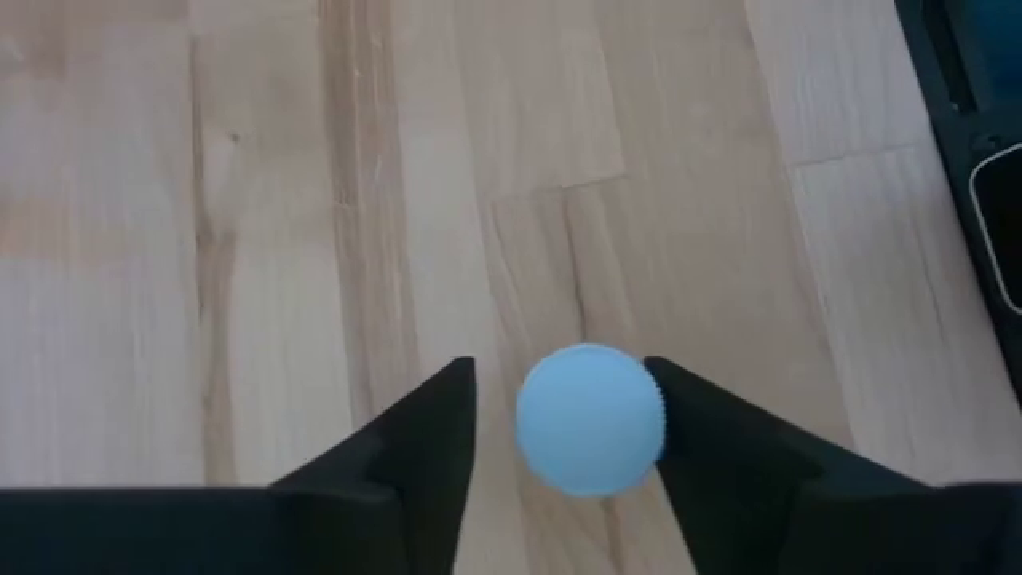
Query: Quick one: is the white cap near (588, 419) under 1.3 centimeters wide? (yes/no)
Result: no
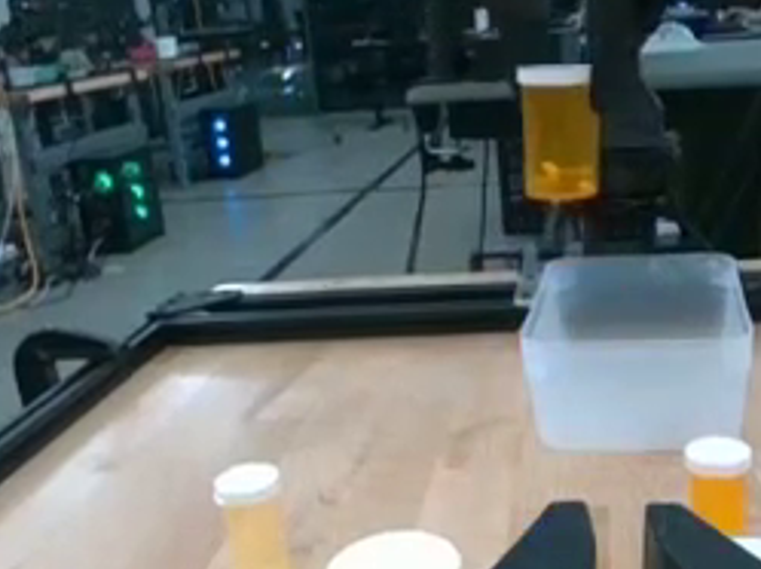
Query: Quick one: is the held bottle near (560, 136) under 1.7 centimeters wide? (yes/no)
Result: no
